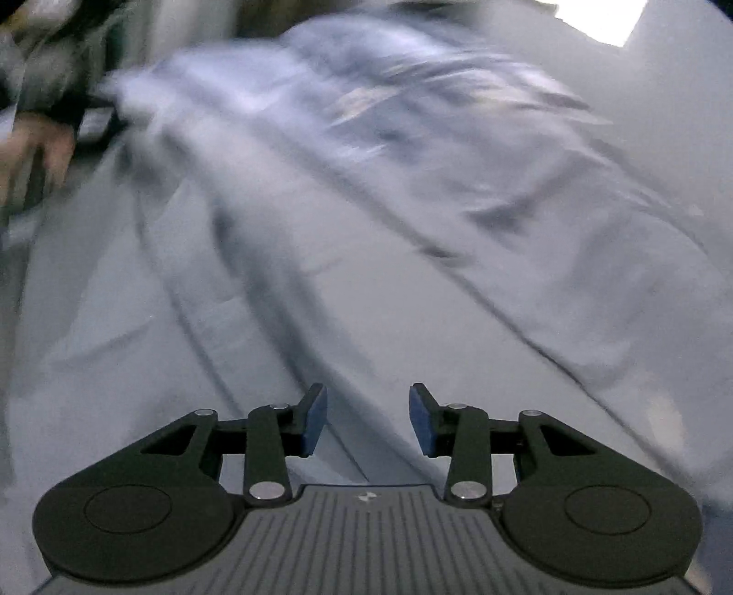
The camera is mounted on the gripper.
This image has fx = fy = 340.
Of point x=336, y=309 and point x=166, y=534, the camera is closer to point x=166, y=534.
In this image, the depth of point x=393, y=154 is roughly 53.8 cm.
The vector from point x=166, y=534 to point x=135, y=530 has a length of 0.6 cm.
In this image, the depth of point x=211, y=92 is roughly 53.1 cm.
